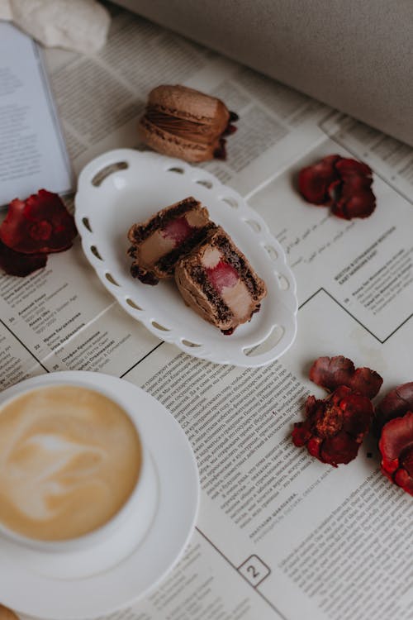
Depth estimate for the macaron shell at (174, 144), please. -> about 57.4 cm
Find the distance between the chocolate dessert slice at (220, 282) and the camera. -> about 52.8 cm
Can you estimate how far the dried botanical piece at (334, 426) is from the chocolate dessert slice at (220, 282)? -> about 10.0 cm
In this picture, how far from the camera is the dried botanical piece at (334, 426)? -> about 52.8 cm
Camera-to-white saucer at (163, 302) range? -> about 54.7 cm
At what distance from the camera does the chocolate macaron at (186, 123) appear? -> about 56.7 cm
